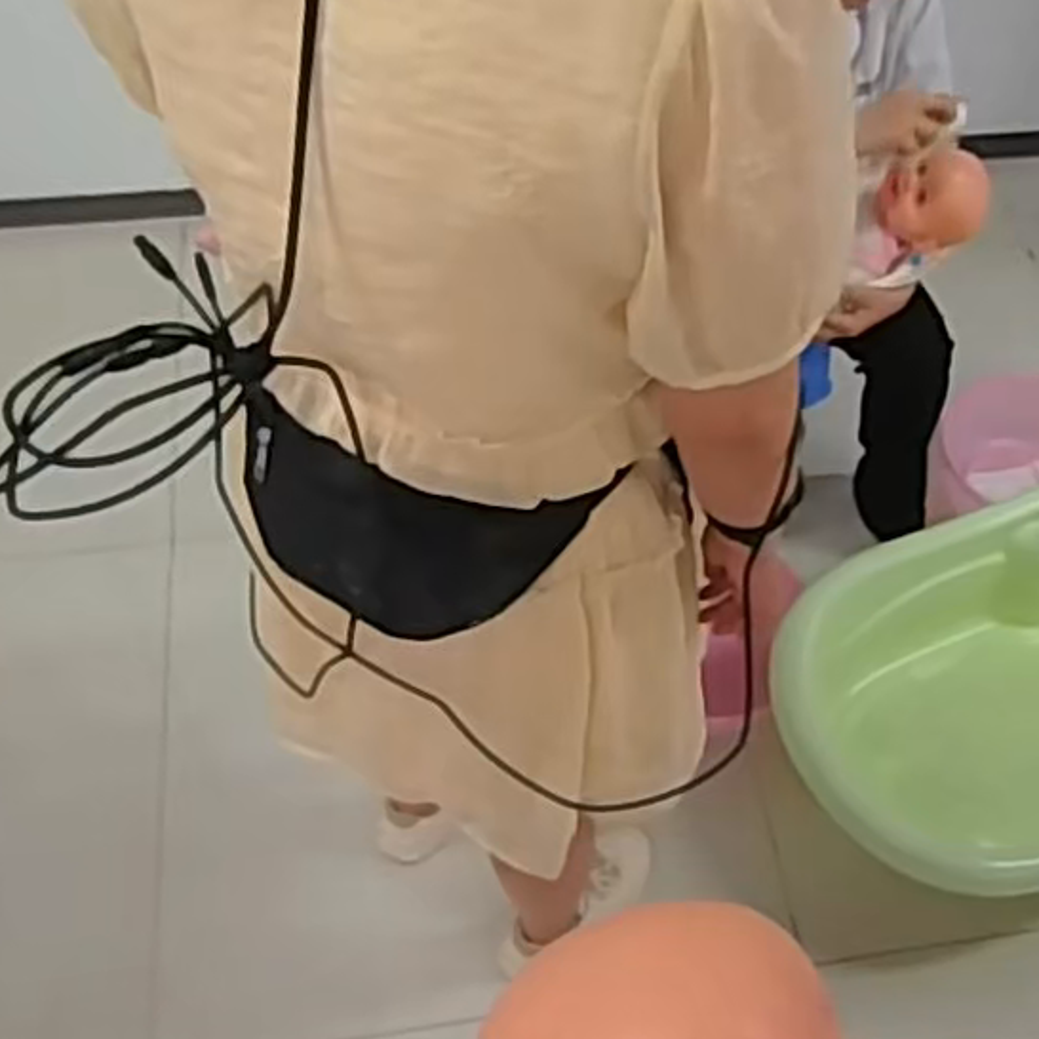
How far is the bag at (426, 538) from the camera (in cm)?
80.0
